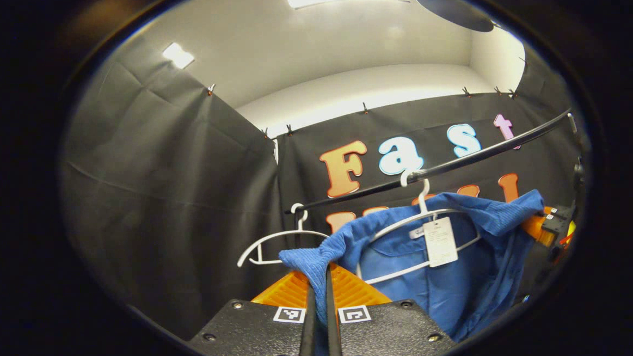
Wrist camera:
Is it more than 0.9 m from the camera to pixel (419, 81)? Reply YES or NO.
YES.
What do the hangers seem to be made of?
White plastic
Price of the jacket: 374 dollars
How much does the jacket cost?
The jacket costs 374 dollars.
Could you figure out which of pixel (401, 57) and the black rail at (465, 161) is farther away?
pixel (401, 57)
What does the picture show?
A gripper holds part of a blue garment near white hangers on a dark rail, with black drapes and colourful letters behind.
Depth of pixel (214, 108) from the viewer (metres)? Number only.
0.68
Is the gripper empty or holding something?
The gripper is holding something.
